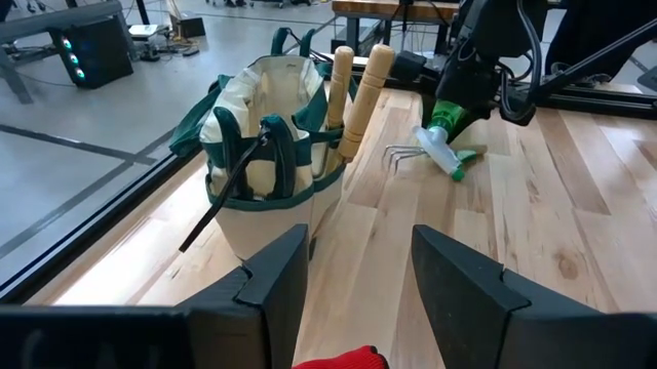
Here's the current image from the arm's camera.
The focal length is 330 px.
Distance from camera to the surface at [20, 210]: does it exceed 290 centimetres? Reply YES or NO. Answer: NO
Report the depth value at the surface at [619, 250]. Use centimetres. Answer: 34.5 centimetres
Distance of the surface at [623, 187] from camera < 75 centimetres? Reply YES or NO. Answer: YES
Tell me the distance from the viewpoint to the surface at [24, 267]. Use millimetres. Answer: 307 millimetres
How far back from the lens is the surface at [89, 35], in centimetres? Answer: 269.2 centimetres
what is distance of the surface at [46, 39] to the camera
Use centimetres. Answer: 282.0 centimetres
